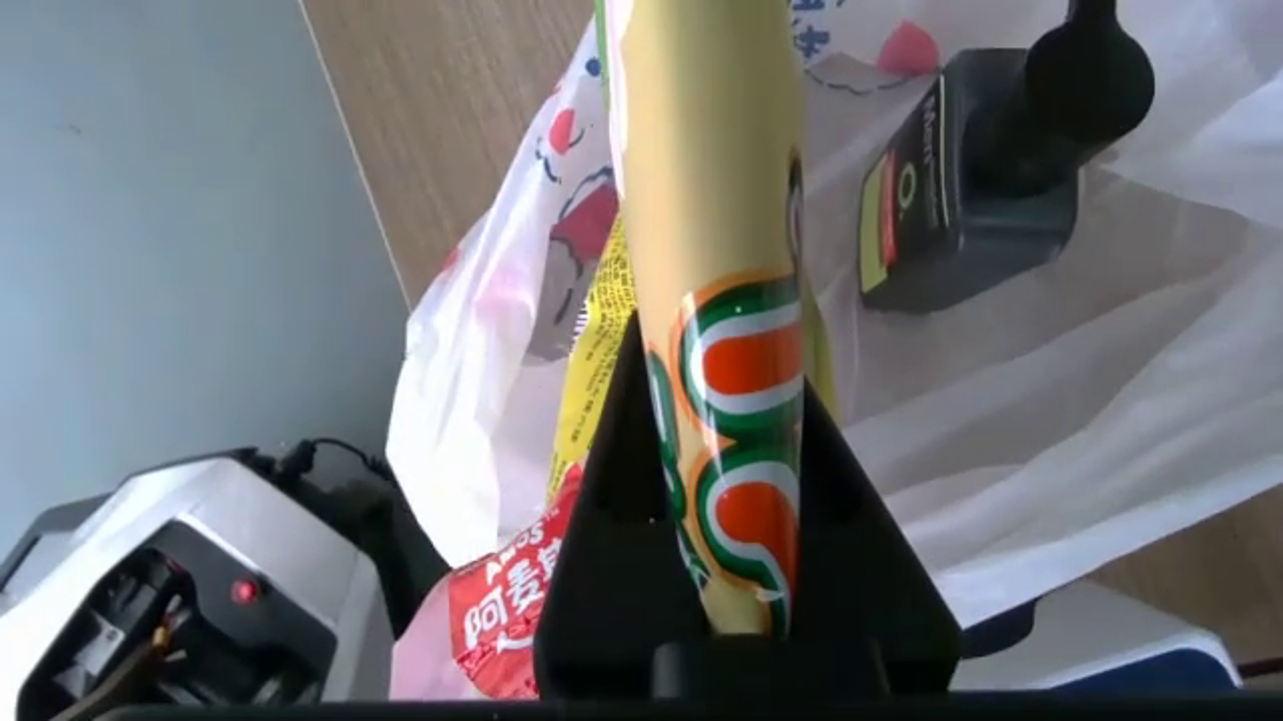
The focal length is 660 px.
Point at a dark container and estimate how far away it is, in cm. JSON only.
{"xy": [963, 191], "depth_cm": 19.2}
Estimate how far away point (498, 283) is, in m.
0.186
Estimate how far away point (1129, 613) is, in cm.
22.7
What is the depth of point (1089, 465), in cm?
20.8
